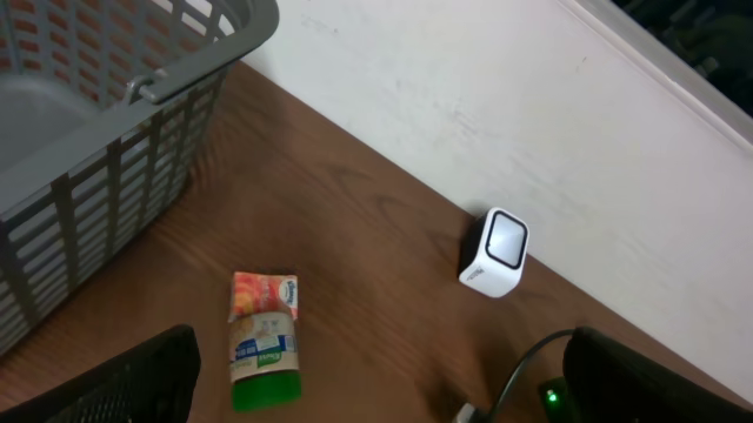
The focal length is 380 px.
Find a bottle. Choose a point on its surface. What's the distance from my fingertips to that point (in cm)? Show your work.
Where the fingertips would meet: at (375, 347), depth ≈ 9.5 cm
Bottle: at (265, 376), depth ≈ 35.9 cm
Forward = object depth - fingertip depth = 35.9 - 9.5 = 26.4 cm
Right of the fingertips ≈ -10.7 cm
Down from the fingertips ≈ 12.2 cm
Total distance = √(forward² + right² + down²) = √(26.4² + (-10.7)² + 12.2²) = 31.0 cm
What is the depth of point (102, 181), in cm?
24.4
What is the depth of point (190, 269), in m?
0.438
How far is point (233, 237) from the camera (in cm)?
48.3
